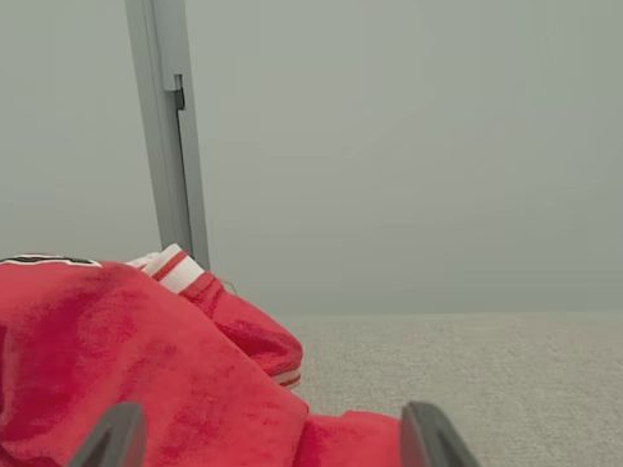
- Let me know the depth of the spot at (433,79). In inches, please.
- 26.9 inches
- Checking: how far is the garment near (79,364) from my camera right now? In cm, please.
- 20.3 centimeters
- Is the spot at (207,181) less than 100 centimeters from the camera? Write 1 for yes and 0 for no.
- 1
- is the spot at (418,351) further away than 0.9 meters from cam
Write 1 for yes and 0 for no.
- 0
